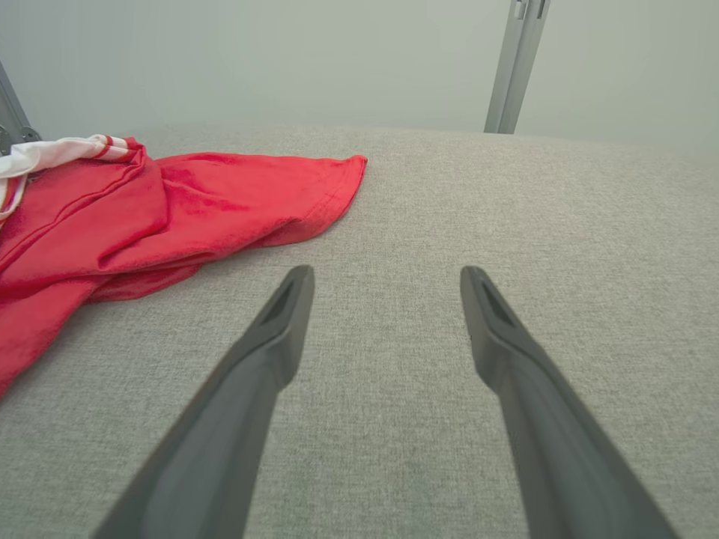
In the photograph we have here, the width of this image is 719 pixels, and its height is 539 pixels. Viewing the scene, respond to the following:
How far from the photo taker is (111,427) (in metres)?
0.16

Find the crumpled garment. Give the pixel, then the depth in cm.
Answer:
(120,217), 22.5 cm

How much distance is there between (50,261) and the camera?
18.9 cm

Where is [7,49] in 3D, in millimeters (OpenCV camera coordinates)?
(-604, -376, 598)

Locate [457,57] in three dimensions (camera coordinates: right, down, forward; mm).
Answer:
(178, -384, 634)

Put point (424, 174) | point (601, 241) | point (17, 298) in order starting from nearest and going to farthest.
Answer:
point (17, 298), point (601, 241), point (424, 174)

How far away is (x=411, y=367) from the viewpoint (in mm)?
179

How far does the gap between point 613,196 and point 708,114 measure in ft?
2.35

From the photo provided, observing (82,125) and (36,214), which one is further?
(82,125)

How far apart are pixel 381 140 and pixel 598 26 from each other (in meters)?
0.56

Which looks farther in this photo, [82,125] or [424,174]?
[82,125]

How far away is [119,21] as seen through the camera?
23.02 inches

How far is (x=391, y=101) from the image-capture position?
0.68m

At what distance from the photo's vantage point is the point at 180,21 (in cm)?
58.9

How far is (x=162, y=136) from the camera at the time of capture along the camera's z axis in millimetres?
372

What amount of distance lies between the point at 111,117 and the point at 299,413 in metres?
0.76

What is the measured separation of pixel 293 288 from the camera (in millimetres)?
99

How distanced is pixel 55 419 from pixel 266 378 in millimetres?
146
